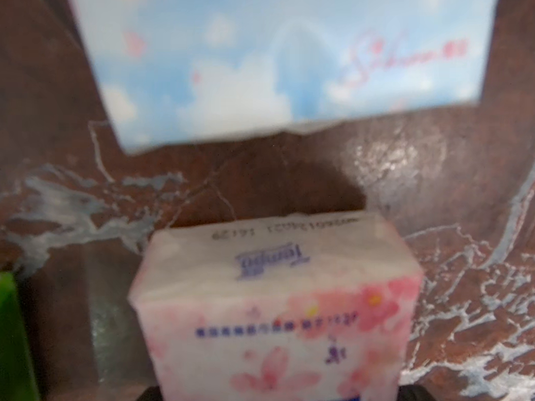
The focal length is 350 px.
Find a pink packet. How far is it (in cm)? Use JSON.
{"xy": [273, 304], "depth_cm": 6.0}
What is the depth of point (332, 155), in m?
0.08
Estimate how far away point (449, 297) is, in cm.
10.4
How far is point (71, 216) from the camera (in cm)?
7.7
